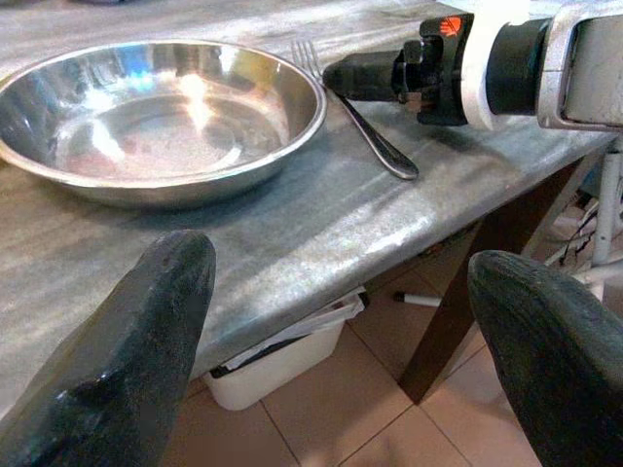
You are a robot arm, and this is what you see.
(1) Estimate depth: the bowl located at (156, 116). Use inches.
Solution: 9.2 inches
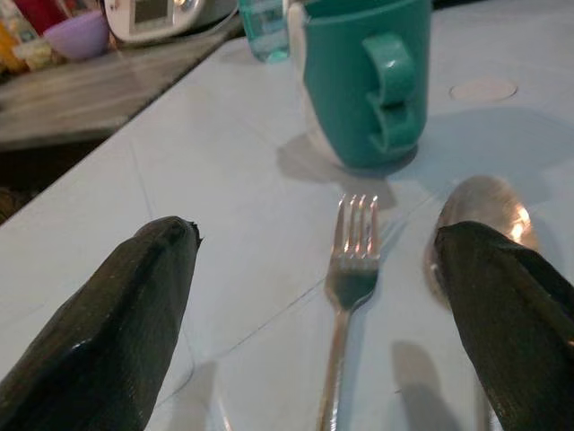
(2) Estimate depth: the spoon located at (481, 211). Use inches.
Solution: 5.9 inches
